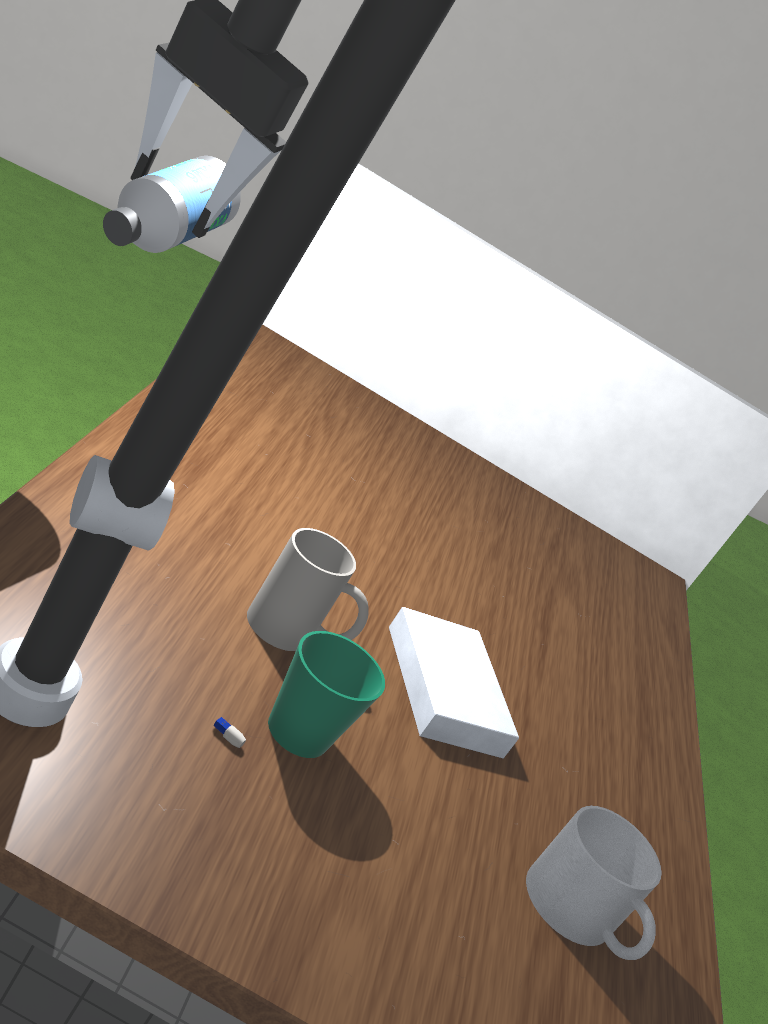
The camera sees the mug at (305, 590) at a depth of 1.103 meters.
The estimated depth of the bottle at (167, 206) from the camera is 0.999 meters.
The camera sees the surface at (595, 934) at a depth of 1.008 meters.
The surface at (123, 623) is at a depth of 1.049 meters.
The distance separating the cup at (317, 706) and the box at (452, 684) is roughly 0.227 meters.
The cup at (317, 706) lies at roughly 0.987 meters from the camera.
